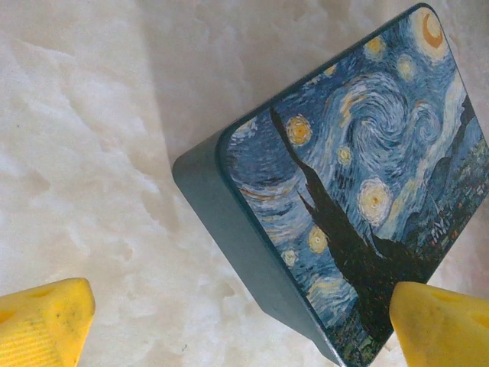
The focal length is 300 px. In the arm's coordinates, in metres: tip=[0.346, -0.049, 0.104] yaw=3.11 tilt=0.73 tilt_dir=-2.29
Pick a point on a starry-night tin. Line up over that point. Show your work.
Starry-night tin: pixel (359, 176)
Spot straight below the gripper: (163, 256)
Offset right in the image ≈ 0.072 m
Offset up in the image ≈ 0.043 m
Image right, in the arm's axes = (cos(yaw), sin(yaw)) = (cos(3.11), sin(3.11)) = (-1.000, 0.032)
Image up, in the arm's axes = (-sin(yaw), cos(yaw)) = (-0.032, -1.000)
Move = offset right * image right + offset up * image up = 0.072 * (-1.000, 0.032) + 0.043 * (-0.032, -1.000) = (-0.073, -0.041) m
New position = tip + move = (0.346, -0.049) + (-0.073, -0.041) = (0.273, -0.090) m
Distance to move = sqrt((-0.073)^2 + (-0.041)^2) = 0.084 m
Lined up before moving (within 0.02 m)? 0.084 >= 0.02, so no
